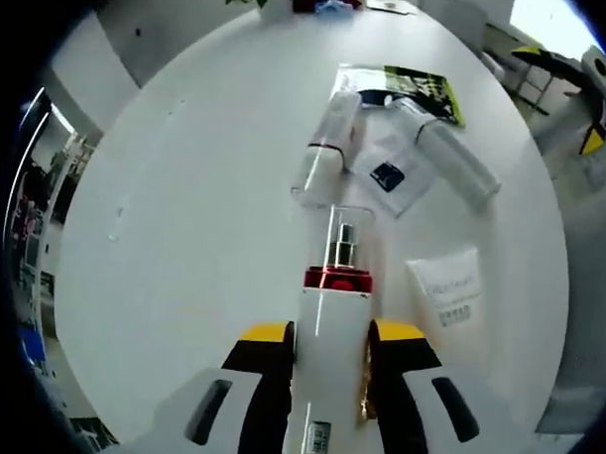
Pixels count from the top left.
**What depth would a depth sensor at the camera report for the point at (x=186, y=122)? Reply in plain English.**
Estimated at 26.1 cm.

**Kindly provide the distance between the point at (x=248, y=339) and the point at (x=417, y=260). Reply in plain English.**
Around 12.0 cm, point to point.

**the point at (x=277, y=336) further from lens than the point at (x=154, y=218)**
no

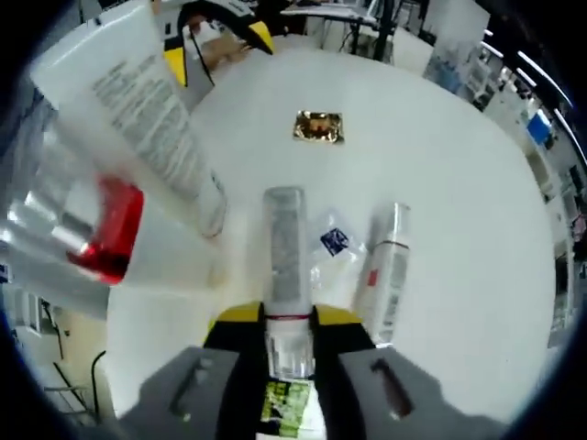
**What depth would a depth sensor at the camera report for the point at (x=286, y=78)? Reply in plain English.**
Estimated at 29.2 cm.

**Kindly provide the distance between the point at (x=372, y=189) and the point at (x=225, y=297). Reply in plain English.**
Around 18.2 cm, point to point.

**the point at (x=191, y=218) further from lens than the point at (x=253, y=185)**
no

